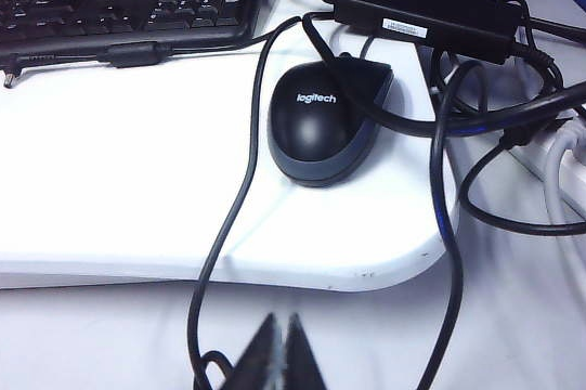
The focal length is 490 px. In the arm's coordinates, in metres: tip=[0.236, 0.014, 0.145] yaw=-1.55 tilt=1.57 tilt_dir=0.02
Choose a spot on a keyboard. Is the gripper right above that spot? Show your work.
Keyboard: pixel (185, 0)
Spot straight below the gripper: below the picture
Error right in the picture ≈ -0.117 m
Error up in the picture ≈ 0.332 m
Picture right, in the arm's axes = (cos(yaw), sin(yaw)) = (cos(-1.55), sin(-1.55)) = (0.021, -1.000)
Picture up, in the arm's axes = (-sin(yaw), cos(yaw)) = (1.000, 0.021)
Move = error right * picture right + error up * picture up = -0.117 * (0.021, -1.000) + 0.332 * (1.000, 0.021) = (0.330, 0.124) m
Target = tip + move = (0.236, 0.014) + (0.330, 0.124) = (0.566, 0.138) m
Distance to move = sqrt(0.330^2 + 0.124^2) = 0.353 m
Lined up (within 0.02 m)? 0.353 >= 0.02, so no
